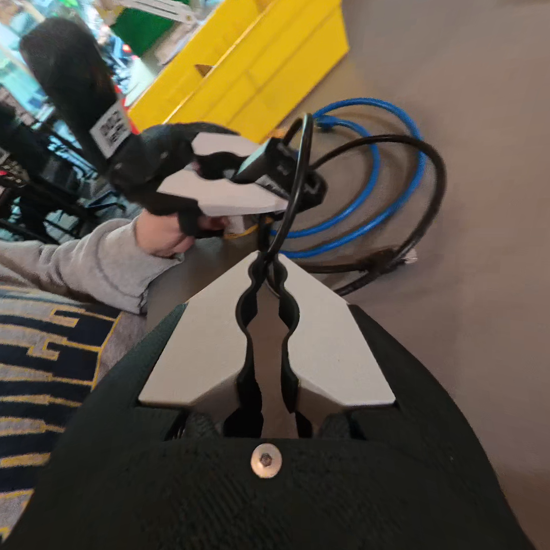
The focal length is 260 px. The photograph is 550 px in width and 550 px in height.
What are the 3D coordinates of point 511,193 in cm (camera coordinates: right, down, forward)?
(15.4, -5.3, 17.7)

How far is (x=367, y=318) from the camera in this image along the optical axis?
0.295 ft

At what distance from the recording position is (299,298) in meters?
0.10

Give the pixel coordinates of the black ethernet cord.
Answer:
[438,174]

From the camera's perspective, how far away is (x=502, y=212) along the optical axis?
174 millimetres

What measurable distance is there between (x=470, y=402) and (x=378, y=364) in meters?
0.11

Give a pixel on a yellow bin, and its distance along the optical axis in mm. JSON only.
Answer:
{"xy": [261, 66], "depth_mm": 305}

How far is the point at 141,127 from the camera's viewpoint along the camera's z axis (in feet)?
1.45

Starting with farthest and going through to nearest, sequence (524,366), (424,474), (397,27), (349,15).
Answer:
(349,15), (397,27), (524,366), (424,474)

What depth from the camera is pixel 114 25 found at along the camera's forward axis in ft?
2.64

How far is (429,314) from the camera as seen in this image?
0.17 m

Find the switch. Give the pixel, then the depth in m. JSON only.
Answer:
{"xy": [261, 161], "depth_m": 0.167}

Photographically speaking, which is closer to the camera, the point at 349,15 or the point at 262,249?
the point at 262,249

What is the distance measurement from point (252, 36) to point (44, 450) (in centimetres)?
41.8

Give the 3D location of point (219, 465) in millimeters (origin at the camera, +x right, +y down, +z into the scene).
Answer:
(-10, 36, 49)

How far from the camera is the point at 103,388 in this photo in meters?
0.07

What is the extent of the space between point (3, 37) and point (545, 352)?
290.39 inches

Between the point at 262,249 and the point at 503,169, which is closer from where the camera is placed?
the point at 503,169

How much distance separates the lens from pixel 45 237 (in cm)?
220.0

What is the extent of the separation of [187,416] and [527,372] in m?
0.17
